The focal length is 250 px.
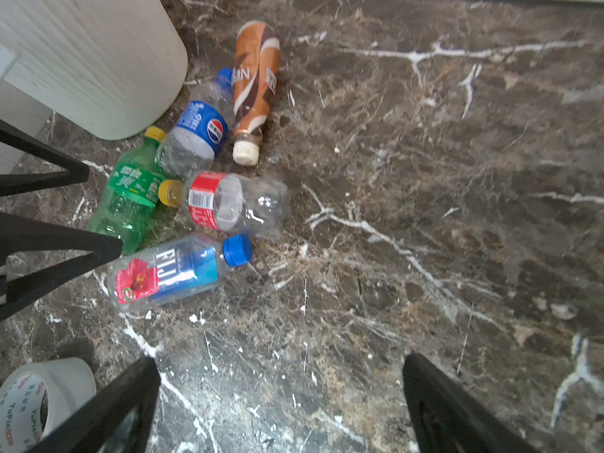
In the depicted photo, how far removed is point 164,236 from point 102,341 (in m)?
0.14

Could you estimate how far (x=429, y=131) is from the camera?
29.6 centimetres

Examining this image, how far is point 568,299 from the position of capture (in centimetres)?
23.0

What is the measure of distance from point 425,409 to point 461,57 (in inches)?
14.39

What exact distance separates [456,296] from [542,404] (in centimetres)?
8.8

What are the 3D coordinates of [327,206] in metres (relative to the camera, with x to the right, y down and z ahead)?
(0.028, -0.021, 0.293)

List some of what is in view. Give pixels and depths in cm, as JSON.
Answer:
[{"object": "bottles", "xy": [193, 204], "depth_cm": 26.2}]

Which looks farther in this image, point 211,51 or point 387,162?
point 211,51

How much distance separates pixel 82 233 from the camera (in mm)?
149

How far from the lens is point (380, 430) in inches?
8.86

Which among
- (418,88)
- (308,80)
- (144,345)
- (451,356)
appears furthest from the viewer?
(308,80)

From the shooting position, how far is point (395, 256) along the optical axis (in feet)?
0.87

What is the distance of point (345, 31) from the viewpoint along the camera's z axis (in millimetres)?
364

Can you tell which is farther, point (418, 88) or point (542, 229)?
point (418, 88)

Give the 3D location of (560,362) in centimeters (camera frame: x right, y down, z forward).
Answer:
(20.2, 10.0, 21.9)

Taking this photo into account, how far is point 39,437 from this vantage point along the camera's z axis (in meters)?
0.28

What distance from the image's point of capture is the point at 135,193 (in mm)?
295

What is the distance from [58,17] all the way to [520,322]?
51.9 cm
